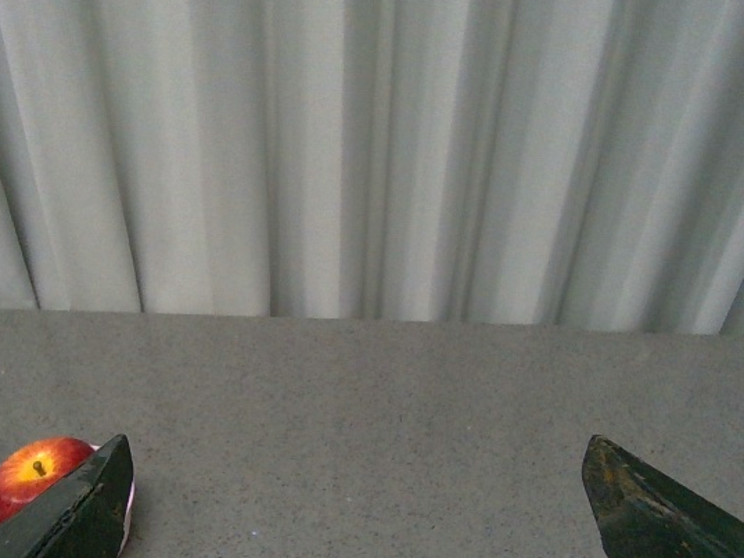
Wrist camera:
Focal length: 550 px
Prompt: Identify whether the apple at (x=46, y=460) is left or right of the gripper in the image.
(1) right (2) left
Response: 2

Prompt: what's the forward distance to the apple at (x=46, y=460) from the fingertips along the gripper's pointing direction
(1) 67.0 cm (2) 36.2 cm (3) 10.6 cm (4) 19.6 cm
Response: 4

